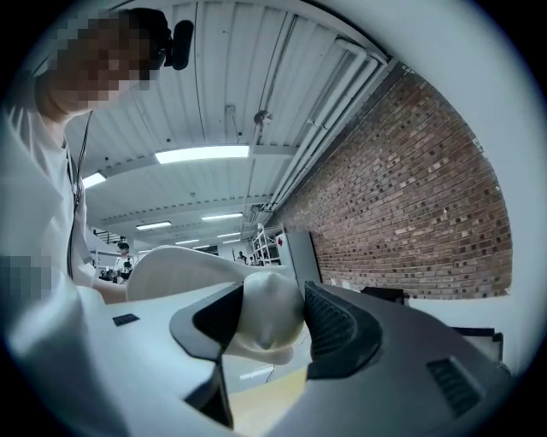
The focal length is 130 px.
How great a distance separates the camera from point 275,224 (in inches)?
173.00

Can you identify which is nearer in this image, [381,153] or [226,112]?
[381,153]

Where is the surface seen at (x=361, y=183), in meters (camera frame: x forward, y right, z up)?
(1.382, 1.061, 0.481)

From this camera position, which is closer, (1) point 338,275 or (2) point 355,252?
(2) point 355,252

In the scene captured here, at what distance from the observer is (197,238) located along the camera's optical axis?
4349 millimetres

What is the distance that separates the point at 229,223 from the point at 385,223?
163.29 inches

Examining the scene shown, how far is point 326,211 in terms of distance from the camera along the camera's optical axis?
2100 millimetres

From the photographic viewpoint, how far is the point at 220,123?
1.398m

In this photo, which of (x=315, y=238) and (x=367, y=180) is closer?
(x=367, y=180)

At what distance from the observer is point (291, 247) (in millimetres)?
2481

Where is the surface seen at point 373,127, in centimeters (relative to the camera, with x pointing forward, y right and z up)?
(103.5, 109.3, 105.4)

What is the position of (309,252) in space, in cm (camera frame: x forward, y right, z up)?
(256.0, 70.0, -61.7)

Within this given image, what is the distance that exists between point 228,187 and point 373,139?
115.66 inches

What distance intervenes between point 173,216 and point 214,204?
4.182 feet

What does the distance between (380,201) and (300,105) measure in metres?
1.584

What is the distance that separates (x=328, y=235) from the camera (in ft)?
7.047

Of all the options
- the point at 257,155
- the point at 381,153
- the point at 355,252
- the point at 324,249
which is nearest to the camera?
the point at 381,153

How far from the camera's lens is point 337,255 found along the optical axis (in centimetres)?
198.3

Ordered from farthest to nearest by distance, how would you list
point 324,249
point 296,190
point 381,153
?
1. point 296,190
2. point 324,249
3. point 381,153

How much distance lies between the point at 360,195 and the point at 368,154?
51.6 centimetres

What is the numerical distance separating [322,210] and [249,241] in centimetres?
344.5

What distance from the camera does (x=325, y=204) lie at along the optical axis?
211.2 centimetres

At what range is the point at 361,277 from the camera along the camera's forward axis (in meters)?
1.532
